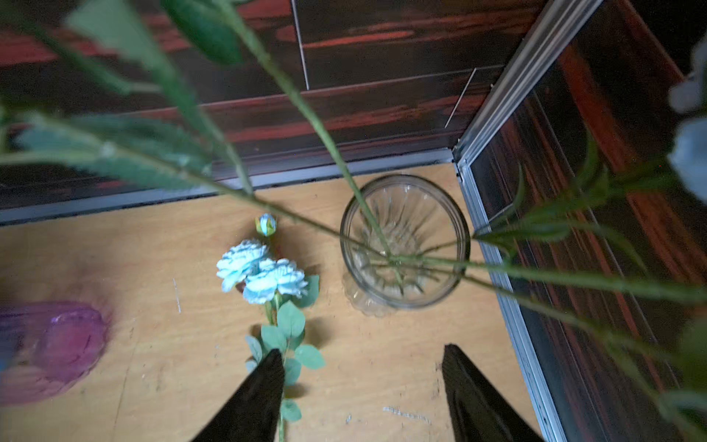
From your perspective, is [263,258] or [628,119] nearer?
[628,119]

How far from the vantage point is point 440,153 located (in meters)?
0.464

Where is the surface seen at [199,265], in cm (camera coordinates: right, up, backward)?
(-24.2, -6.5, -37.6)

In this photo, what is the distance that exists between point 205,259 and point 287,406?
22.8 cm

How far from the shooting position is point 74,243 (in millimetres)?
378

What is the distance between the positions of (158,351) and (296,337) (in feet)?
0.638

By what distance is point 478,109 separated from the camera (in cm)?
39.1

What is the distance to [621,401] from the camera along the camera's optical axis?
0.911 ft

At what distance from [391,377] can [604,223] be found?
11.93 inches

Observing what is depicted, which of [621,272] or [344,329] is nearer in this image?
[621,272]

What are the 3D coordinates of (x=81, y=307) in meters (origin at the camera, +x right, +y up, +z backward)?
(-0.362, -0.107, -0.323)

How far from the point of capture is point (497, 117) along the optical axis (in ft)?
1.235

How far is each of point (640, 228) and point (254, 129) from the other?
0.440m

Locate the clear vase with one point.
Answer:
(403,180)

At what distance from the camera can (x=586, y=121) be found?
268 mm

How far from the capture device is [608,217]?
0.262 meters

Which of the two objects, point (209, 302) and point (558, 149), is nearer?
point (558, 149)

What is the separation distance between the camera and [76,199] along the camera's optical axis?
15.88 inches
